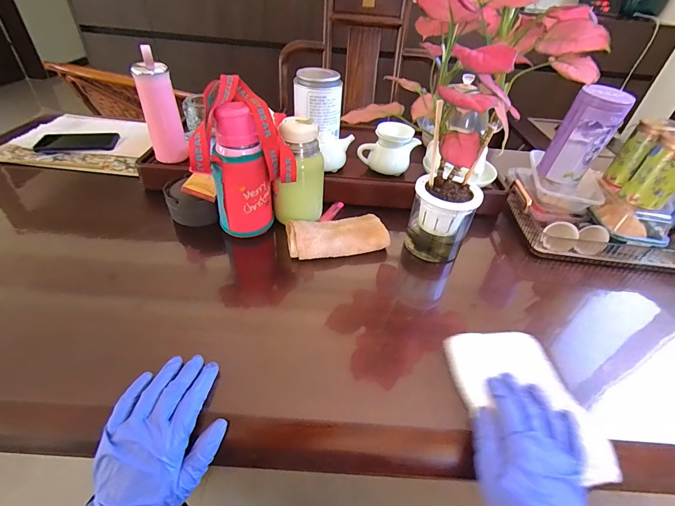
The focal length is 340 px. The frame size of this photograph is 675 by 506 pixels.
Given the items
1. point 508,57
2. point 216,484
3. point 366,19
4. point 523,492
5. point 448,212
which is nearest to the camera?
point 523,492

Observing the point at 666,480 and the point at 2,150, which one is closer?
the point at 666,480

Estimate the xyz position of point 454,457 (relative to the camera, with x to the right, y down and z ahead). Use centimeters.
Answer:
(12.8, 22.5, 37.0)

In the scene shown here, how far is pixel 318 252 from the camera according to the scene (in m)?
0.556

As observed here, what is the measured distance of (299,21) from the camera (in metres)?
1.655

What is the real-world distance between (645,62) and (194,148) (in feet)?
8.115

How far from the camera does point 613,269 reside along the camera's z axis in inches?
24.40

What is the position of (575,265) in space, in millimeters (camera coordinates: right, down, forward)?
(434, 23, 612)

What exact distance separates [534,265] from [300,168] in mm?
464

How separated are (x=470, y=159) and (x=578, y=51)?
21.8 centimetres

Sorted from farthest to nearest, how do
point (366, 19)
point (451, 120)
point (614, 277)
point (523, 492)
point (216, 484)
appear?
point (366, 19), point (216, 484), point (451, 120), point (614, 277), point (523, 492)

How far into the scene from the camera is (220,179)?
0.535 meters

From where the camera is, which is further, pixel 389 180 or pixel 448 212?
pixel 389 180

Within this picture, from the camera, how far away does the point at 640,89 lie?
1.867 metres

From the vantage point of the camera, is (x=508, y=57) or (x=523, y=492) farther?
(x=508, y=57)

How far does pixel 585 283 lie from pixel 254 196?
64.9cm

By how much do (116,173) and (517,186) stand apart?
85.9 centimetres

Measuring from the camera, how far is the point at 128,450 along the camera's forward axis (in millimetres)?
330

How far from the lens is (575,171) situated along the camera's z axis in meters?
0.613

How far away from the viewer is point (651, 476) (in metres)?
0.374

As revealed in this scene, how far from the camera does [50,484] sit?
111.1 cm

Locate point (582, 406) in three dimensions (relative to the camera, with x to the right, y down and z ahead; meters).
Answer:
(1.338, 0.838, 1.836)

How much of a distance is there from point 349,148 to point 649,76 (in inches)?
84.90
